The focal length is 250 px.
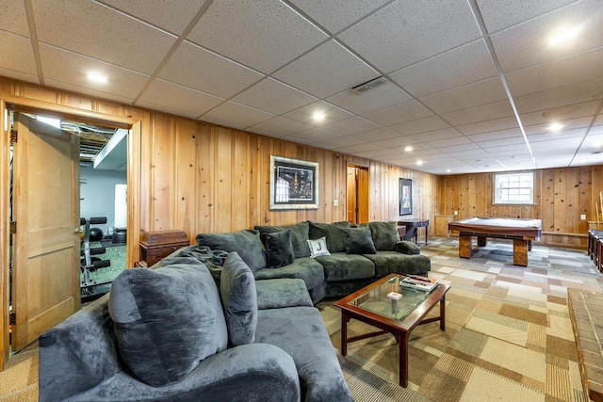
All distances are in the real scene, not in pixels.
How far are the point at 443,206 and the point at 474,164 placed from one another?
9.90ft

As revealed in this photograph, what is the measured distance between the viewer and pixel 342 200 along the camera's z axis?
17.3 ft

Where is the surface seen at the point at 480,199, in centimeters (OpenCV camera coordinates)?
(601, -6, 825)

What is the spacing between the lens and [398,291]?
2.46 metres

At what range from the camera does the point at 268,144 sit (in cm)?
394

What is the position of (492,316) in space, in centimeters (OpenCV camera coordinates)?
(211, 128, 273)

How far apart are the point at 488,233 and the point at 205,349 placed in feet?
19.4

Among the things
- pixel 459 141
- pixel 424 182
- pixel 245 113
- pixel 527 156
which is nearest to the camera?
pixel 245 113

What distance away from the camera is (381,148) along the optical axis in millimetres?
4727

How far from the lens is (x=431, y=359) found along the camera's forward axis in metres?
2.00

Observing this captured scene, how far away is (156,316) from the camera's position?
37.1 inches

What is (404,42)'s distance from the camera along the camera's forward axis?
1.56 meters

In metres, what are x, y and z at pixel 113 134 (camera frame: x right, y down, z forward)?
(-3.29, -1.17, 4.31)

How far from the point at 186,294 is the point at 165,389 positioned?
0.34 metres

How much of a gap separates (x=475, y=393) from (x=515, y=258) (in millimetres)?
4440

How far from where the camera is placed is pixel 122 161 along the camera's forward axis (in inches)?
250

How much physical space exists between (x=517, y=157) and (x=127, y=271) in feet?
23.7

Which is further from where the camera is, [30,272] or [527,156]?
[527,156]

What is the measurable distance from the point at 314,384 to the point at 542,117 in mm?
3754

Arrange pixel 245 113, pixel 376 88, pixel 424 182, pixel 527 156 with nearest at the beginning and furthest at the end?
pixel 376 88, pixel 245 113, pixel 527 156, pixel 424 182

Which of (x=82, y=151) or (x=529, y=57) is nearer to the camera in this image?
(x=529, y=57)

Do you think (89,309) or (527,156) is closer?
(89,309)

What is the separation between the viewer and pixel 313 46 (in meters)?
1.61
